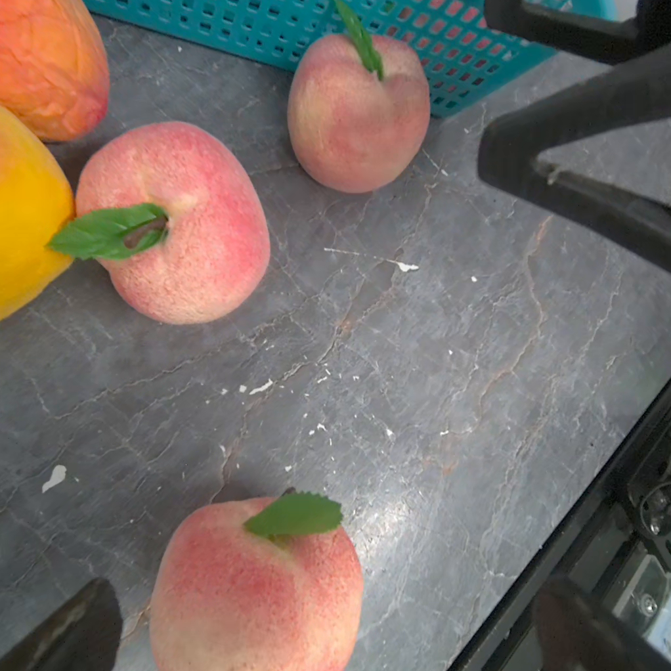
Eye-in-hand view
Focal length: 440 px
**Which side of the image is free of the peaches, right or left?**
right

**To centre the orange-red peach, which direction would be productive to pan, left or right?**
left

**If the gripper needs to retreat from the peaches, does it go left or right from the camera's viewpoint?**
right

**Hit the orange-red peach from its left side, as seen in the image: would it move toward the picture's middle?**
yes

